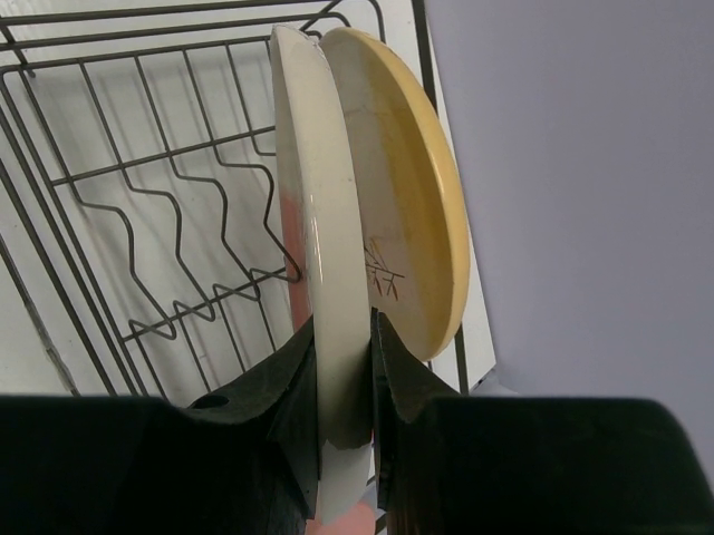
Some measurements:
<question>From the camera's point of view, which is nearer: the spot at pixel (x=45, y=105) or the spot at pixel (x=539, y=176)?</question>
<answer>The spot at pixel (x=45, y=105).</answer>
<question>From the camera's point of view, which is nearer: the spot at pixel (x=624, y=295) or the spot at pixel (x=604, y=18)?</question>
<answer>The spot at pixel (x=604, y=18).</answer>
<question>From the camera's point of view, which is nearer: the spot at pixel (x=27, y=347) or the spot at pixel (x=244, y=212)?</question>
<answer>The spot at pixel (x=27, y=347).</answer>
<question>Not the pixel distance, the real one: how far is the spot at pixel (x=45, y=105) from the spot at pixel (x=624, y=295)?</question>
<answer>Around 48 cm.</answer>
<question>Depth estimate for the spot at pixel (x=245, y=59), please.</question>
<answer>Around 32 cm.</answer>
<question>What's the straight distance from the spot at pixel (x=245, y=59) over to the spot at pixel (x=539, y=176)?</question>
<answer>Around 28 cm.</answer>
